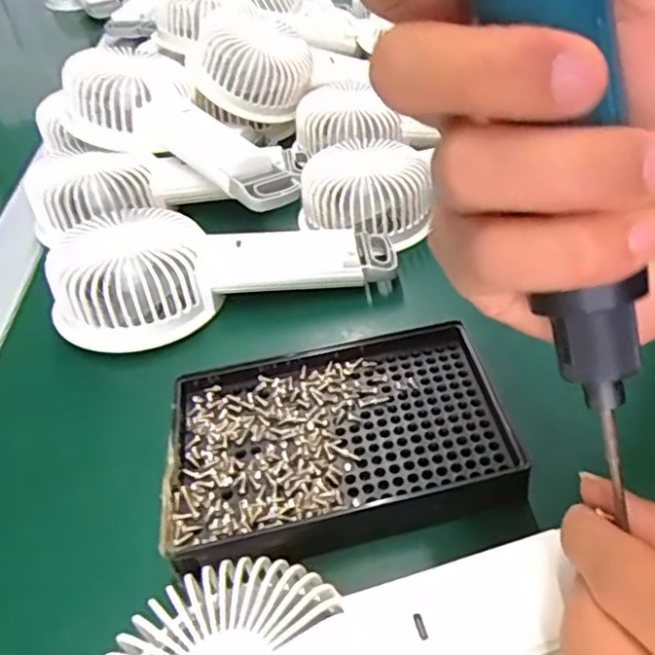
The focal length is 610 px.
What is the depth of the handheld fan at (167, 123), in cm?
39.9
